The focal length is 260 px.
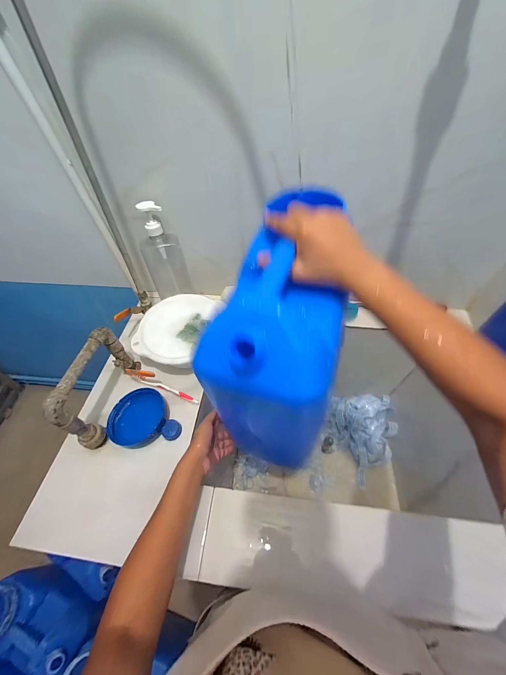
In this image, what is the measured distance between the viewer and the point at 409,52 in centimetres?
36.7

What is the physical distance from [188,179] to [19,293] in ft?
4.126

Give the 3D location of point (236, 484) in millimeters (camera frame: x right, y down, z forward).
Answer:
(-53, 476, 847)

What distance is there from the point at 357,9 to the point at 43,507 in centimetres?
93.0

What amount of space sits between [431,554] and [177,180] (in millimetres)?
821

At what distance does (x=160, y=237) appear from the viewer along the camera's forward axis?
603mm

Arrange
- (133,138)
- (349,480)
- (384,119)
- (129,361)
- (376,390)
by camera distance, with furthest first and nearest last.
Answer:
(376,390)
(349,480)
(129,361)
(133,138)
(384,119)

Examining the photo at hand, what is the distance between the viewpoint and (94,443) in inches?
20.30

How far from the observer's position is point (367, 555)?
0.428m

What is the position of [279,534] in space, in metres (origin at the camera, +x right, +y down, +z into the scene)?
(0.047, 0.346, 0.458)

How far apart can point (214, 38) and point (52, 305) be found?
4.882 feet

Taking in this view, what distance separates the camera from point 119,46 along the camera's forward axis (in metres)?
0.401

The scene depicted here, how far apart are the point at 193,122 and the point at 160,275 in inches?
13.25

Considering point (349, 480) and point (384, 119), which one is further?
point (349, 480)

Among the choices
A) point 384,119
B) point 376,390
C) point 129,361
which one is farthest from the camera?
point 376,390

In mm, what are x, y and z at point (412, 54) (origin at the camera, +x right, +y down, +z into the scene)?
(225, -398, 367)

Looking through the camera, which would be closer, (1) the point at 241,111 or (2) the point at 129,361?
(1) the point at 241,111

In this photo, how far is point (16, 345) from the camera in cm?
145.0

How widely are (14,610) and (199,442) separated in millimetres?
883

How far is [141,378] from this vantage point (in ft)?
2.051

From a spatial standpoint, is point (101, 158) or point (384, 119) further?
point (101, 158)

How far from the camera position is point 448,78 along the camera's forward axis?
0.373 metres

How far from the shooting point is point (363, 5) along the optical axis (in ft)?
1.132
